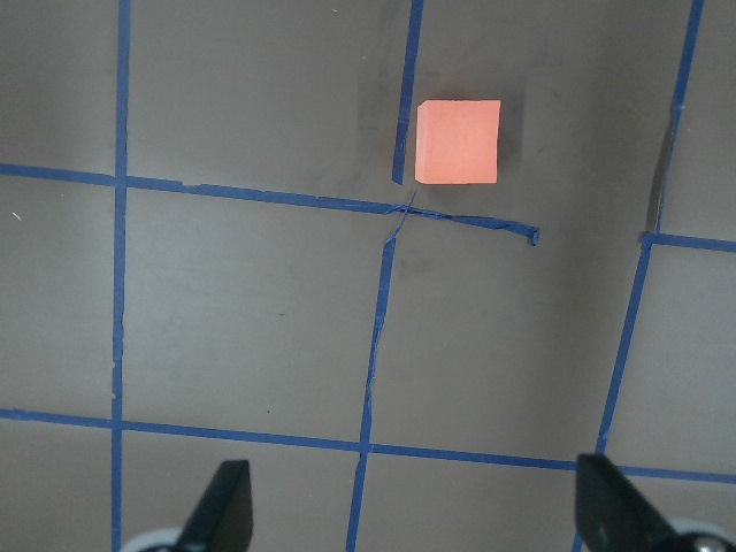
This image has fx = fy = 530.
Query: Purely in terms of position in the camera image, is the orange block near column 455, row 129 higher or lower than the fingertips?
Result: The orange block near column 455, row 129 is higher in the camera image.
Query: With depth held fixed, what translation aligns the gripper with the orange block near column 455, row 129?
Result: To point right at the orange block near column 455, row 129, I need to shift 52 mm to the right and 146 mm up.
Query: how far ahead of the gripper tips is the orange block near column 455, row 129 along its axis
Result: Moving straight along its axis, the tool tip reaches the level of the orange block near column 455, row 129 after 271 mm.
